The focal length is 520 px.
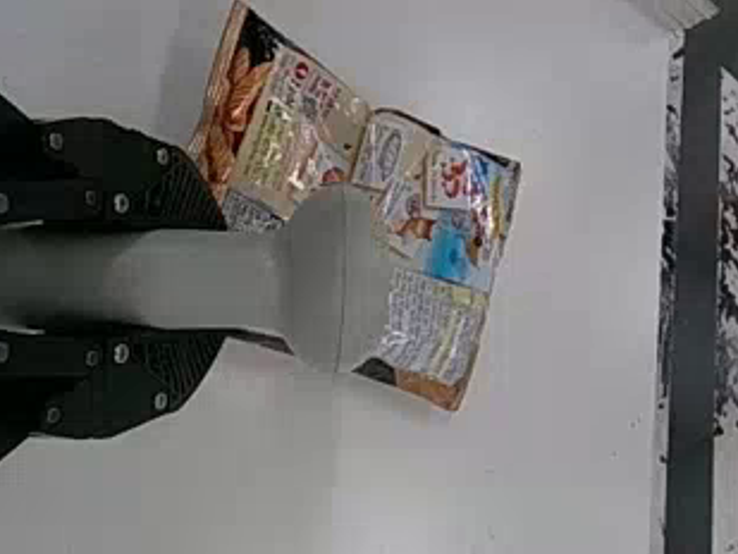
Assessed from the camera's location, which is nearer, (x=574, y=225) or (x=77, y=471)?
(x=77, y=471)

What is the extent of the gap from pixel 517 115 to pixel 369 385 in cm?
25.9

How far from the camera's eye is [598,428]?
43.9cm

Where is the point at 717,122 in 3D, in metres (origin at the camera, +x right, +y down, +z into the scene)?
(1.550, -0.687, 2.231)

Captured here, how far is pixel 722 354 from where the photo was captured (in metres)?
2.050

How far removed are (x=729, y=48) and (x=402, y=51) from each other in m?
2.774

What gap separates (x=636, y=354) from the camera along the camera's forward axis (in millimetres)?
480

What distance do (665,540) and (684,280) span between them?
3.083 ft

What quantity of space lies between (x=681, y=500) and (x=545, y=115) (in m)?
1.905

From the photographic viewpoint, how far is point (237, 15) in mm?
269

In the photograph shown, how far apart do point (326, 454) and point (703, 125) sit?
2475 mm

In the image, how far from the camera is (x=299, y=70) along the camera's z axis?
27.9cm

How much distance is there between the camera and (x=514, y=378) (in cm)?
39.3

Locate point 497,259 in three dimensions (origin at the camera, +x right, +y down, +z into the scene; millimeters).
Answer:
(83, -12, 332)

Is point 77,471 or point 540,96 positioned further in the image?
point 540,96

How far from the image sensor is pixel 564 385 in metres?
0.423

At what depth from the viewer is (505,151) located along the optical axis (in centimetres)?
41.7

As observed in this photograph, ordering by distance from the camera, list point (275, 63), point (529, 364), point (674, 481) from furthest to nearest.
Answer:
point (674, 481), point (529, 364), point (275, 63)

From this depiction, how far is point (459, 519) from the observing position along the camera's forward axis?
352mm

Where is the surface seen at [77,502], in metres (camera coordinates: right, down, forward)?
(-0.133, 0.103, 0.240)

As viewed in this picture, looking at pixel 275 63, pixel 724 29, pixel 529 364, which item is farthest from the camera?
pixel 724 29

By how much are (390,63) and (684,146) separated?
214.0cm

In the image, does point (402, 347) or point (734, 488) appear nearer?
point (402, 347)
